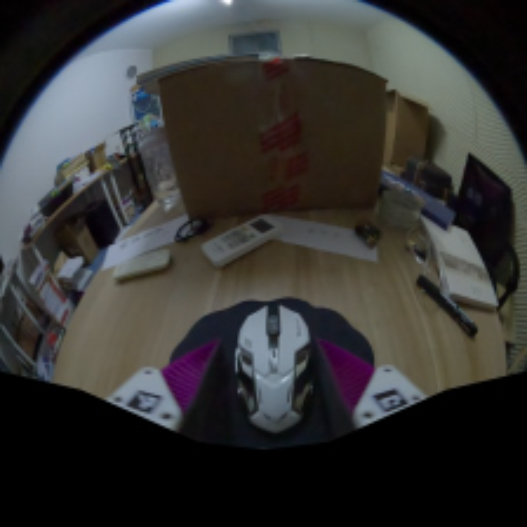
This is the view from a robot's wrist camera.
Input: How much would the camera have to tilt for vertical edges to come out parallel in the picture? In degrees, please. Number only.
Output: 43
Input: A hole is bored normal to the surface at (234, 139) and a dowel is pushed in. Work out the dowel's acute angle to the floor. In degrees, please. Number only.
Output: 1
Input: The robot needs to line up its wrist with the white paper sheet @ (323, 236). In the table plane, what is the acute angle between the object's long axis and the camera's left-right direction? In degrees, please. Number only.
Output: 26
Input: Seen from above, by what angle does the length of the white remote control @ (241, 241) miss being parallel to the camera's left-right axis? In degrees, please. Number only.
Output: 38
